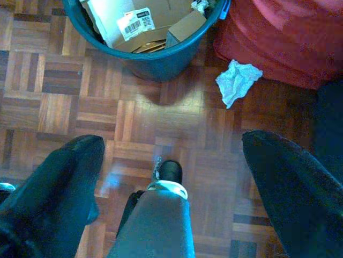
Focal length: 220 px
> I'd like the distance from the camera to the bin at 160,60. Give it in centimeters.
That's 39.2 centimeters.
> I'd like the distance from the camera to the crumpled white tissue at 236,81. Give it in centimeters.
That's 60.0 centimeters.
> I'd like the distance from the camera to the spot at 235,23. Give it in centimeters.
That's 46.0 centimeters.
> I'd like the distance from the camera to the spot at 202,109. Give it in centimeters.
That's 63.5 centimeters.
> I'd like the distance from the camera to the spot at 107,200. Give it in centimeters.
That's 63.9 centimeters.
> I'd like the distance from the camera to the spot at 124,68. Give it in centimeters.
That's 64.9 centimeters.
